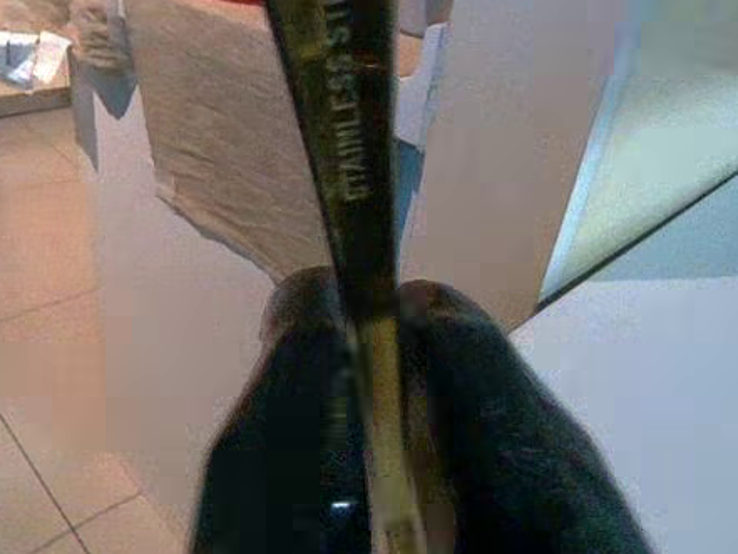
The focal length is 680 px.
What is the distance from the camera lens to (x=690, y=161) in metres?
0.420

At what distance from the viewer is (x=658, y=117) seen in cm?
35.3

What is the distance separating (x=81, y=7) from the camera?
2.180 feet

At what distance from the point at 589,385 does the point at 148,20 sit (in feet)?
1.579

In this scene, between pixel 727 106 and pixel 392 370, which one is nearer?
pixel 392 370

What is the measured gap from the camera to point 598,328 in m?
0.348

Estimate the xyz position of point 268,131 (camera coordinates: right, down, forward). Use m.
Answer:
(-0.073, -0.106, 0.485)

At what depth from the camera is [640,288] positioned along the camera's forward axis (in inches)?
15.19

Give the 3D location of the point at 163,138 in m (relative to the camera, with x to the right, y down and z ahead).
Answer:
(-0.199, -0.134, 0.640)

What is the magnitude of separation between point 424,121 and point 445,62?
0.035 metres

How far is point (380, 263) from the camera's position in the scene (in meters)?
0.080

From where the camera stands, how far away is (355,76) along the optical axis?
6.5cm

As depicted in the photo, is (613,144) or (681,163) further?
(681,163)

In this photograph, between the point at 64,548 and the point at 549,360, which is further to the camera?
the point at 64,548

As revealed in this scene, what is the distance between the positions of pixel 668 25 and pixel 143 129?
53.2 centimetres

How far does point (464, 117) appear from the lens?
35.1 cm

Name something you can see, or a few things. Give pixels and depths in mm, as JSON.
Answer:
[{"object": "stainless-steel utensil handle", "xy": [337, 111], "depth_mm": 67}]

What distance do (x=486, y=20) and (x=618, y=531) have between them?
0.302 m
